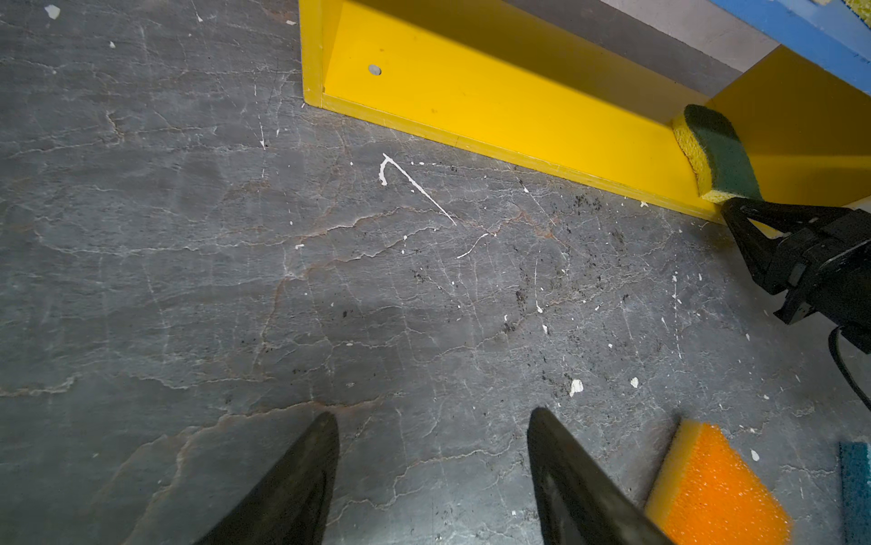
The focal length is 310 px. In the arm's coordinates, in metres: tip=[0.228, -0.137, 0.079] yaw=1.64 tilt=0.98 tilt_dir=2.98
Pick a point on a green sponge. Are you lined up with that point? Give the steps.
Green sponge: at (709, 142)
Where the gripper would land if lowered straight down: (387, 431)
Gap right in the image ≈ 0.318 m
Gap up in the image ≈ 0.248 m
Image right, in the arm's axes = (cos(yaw), sin(yaw)) = (cos(1.64), sin(1.64)) = (-0.069, 0.998)
Image up, in the arm's axes = (-sin(yaw), cos(yaw)) = (-0.998, -0.069)
Move = gap right × image right + gap up × image up = 0.318 × (-0.069, 0.998) + 0.248 × (-0.998, -0.069) = (-0.269, 0.300) m
Goal = tip + move = (0.228, -0.137) + (-0.269, 0.300) = (-0.041, 0.163) m
Distance to move = √((-0.269)² + 0.300²) = 0.403 m
Lined up (within 0.02 m)? 0.403 ≥ 0.02, so no
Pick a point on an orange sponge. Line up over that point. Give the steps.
Orange sponge: at (712, 504)
Where the gripper would land if lowered straight down: (387, 431)
Gap right in the image ≈ 0.186 m
Gap up in the image ≈ -0.036 m
Image right, in the arm's axes = (cos(yaw), sin(yaw)) = (cos(1.64), sin(1.64)) = (-0.069, 0.998)
Image up, in the arm's axes = (-sin(yaw), cos(yaw)) = (-0.998, -0.069)
Move = gap right × image right + gap up × image up = 0.186 × (-0.069, 0.998) + (-0.036) × (-0.998, -0.069) = (0.023, 0.188) m
Goal = tip + move = (0.228, -0.137) + (0.023, 0.188) = (0.251, 0.051) m
Distance to move = √(0.023² + 0.188²) = 0.189 m
Lined up before moving (within 0.02 m)? 0.189 ≥ 0.02, so no
